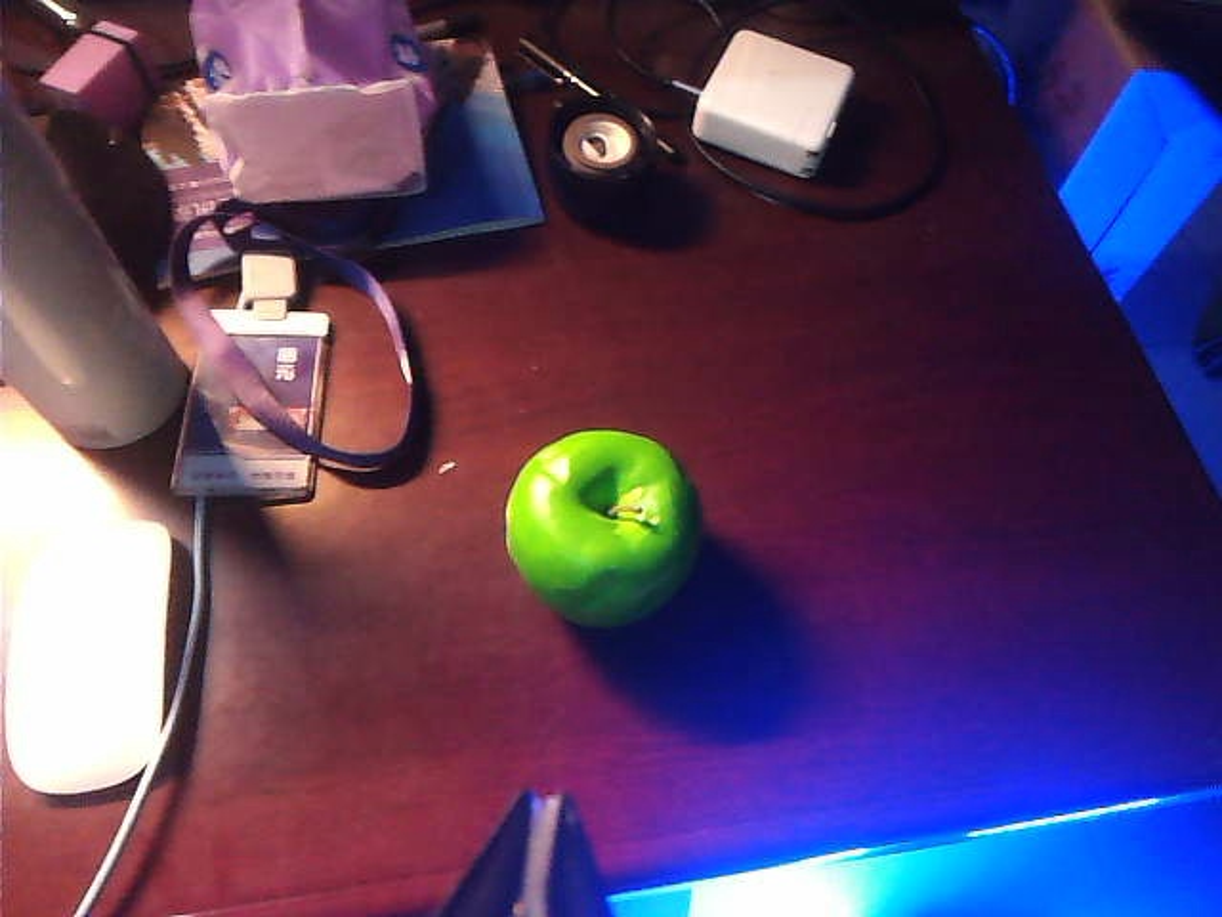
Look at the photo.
Camera-to-apple range?
33.2 centimeters.

For my lab report, what is the width of the apple?
7.7 centimeters.

